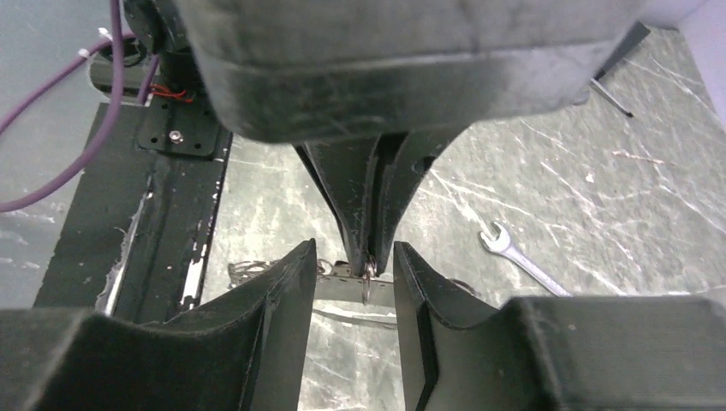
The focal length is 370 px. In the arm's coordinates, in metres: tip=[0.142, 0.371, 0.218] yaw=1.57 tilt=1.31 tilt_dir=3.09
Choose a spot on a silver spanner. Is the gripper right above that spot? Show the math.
Silver spanner: at (500, 246)
Spot straight below the gripper: (353, 253)
Gap right in the picture ≈ 0.191 m
Gap up in the picture ≈ 0.081 m
Picture right, in the arm's axes = (cos(yaw), sin(yaw)) = (cos(1.57), sin(1.57)) = (0.001, 1.000)
Picture up, in the arm's axes = (-sin(yaw), cos(yaw)) = (-1.000, 0.001)
Move = gap right * picture right + gap up * picture up = 0.191 * (0.001, 1.000) + 0.081 * (-1.000, 0.001) = (-0.081, 0.191) m
New position = tip + move = (0.142, 0.371) + (-0.081, 0.191) = (0.061, 0.562) m
Distance to move = sqrt((-0.081)^2 + 0.191^2) = 0.207 m
Lined up (within 0.02 m)? 0.207 >= 0.02, so no
